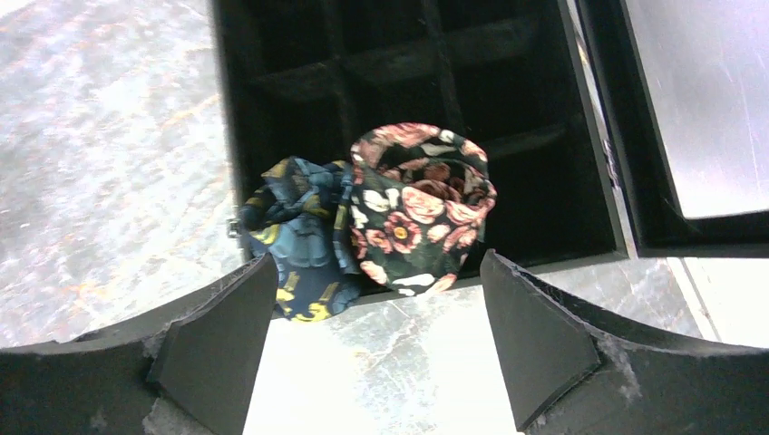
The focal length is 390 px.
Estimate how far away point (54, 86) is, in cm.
38.2
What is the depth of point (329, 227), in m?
0.248
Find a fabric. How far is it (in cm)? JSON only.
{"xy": [423, 198], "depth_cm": 20.5}
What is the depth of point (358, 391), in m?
0.321
